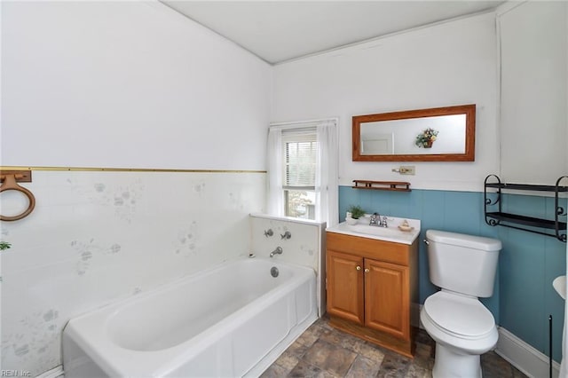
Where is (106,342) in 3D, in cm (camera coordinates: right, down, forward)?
(-97, 83, 151)

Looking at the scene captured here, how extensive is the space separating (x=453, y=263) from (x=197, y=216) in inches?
82.2

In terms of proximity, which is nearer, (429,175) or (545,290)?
(545,290)

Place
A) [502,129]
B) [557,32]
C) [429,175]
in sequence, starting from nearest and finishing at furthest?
1. [557,32]
2. [502,129]
3. [429,175]

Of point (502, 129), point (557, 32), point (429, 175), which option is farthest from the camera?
point (429, 175)

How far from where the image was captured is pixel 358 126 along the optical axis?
2.71 m

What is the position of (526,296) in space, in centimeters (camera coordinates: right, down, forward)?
(172, 76, 197)

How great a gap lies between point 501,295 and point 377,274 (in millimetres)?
968

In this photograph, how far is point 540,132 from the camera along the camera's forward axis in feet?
5.81

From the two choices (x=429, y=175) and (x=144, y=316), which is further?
(x=429, y=175)

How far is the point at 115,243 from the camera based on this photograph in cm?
194

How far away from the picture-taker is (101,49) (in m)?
1.83

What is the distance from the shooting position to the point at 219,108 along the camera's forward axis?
2.67 metres

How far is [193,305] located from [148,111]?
5.25 feet

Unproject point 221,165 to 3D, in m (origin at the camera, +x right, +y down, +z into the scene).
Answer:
(-0.61, -0.23, 2.70)

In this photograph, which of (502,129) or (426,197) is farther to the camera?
(426,197)

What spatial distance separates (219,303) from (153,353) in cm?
117

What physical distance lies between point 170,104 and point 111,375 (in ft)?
5.96

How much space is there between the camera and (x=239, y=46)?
284 centimetres

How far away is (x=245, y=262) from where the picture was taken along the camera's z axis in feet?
9.24

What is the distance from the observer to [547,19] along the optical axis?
1.72 metres

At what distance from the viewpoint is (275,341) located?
79.7 inches

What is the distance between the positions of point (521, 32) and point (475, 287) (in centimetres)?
178
